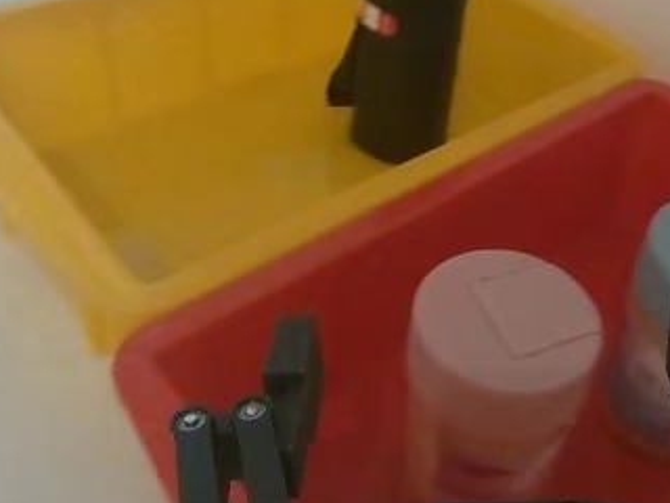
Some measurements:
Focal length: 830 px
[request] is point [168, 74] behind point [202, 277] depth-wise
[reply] yes
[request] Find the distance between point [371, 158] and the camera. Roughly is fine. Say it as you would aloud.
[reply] fourteen inches
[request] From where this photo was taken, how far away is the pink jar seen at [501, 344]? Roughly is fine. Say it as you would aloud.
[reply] eight inches
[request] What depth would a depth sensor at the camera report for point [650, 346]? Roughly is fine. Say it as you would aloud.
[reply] nine inches
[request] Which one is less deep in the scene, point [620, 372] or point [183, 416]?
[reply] point [183, 416]
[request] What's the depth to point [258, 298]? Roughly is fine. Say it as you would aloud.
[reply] nine inches
